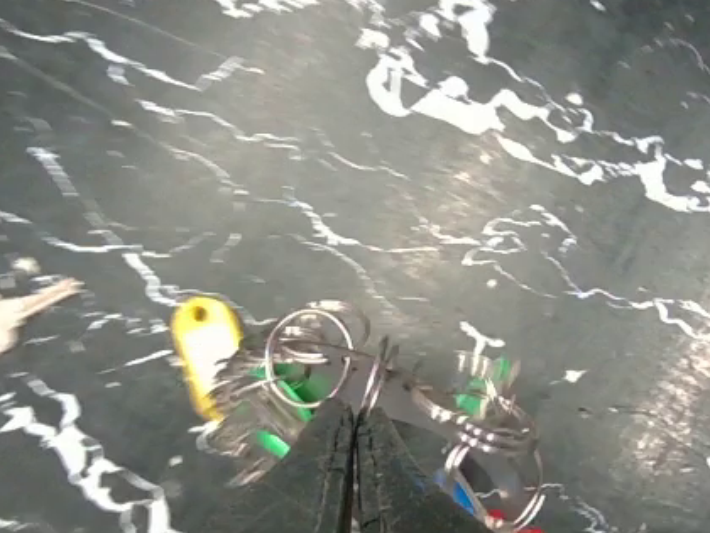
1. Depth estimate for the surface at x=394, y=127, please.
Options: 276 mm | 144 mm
276 mm
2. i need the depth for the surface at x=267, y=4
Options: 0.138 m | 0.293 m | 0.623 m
0.293 m
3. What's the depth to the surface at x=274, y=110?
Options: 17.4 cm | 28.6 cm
28.6 cm
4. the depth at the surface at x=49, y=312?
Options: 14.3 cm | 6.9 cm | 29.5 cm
29.5 cm
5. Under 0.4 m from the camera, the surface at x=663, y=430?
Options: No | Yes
Yes
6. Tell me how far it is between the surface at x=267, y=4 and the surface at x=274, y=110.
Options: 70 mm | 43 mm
43 mm
